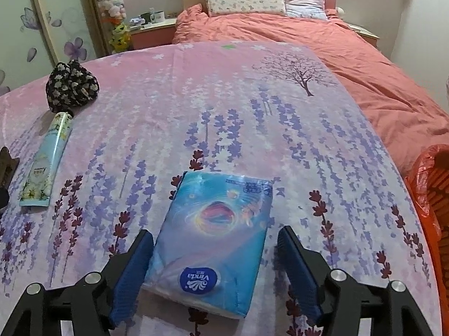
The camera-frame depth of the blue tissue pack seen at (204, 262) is 93 millimeters.
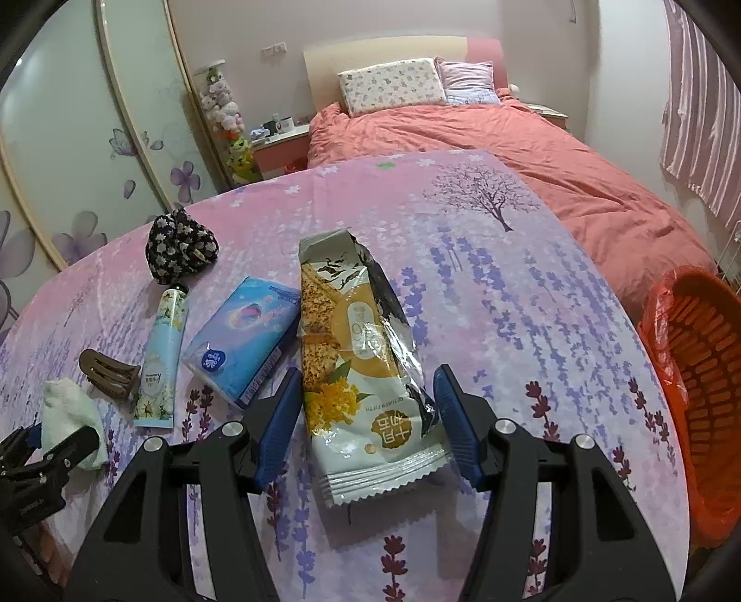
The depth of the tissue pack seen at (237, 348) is 134 millimeters.
